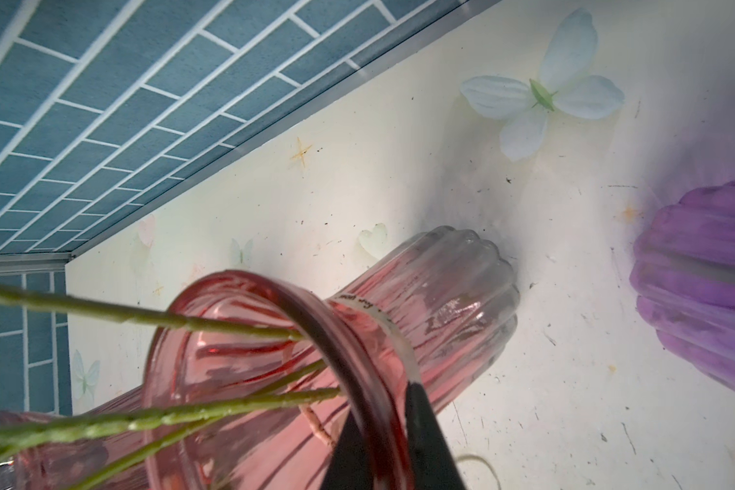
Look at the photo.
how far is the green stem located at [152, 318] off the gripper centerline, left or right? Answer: 8.4 cm to the left.
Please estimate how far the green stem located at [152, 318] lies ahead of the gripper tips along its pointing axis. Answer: 3.0 cm.
